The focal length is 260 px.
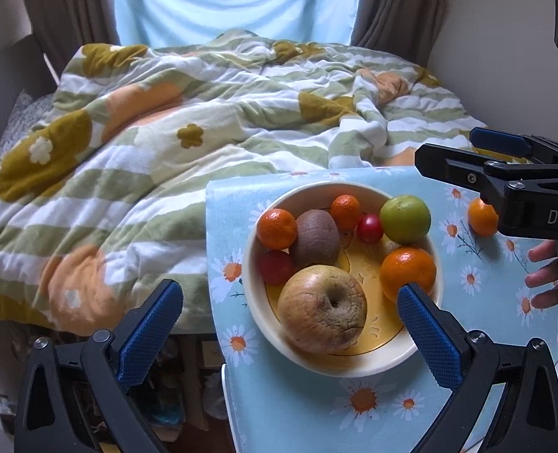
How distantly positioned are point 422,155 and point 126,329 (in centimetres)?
16.0

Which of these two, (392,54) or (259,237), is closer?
(259,237)

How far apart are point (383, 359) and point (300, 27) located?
1506mm

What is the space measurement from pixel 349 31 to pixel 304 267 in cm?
154.4

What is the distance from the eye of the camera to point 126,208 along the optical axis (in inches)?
19.65

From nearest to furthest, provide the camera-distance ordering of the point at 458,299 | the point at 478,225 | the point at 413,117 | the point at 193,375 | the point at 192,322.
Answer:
the point at 458,299
the point at 478,225
the point at 192,322
the point at 193,375
the point at 413,117

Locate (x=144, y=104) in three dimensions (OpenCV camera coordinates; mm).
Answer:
(-375, -327, 575)

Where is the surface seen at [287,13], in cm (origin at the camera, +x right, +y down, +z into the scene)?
(2.8, -112.3, 100.4)

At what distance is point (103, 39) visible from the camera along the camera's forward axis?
2.472 feet

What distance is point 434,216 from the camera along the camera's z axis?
30.1cm

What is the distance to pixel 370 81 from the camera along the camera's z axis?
28.14 inches

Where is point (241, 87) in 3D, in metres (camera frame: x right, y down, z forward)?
(-0.119, -0.420, 0.688)

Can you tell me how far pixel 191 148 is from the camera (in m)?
0.569

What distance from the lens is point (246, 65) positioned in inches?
30.60

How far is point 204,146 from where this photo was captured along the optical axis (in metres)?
0.582

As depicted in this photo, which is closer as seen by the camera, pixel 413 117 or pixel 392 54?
pixel 413 117

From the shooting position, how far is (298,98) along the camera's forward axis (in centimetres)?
62.9

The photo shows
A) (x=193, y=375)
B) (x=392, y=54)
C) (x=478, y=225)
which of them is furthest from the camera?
(x=392, y=54)

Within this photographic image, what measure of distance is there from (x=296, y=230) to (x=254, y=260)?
4.7cm

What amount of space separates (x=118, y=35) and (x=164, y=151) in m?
0.940

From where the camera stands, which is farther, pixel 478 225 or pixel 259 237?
pixel 478 225

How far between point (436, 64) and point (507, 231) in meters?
1.495

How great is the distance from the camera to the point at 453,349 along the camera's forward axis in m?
0.063
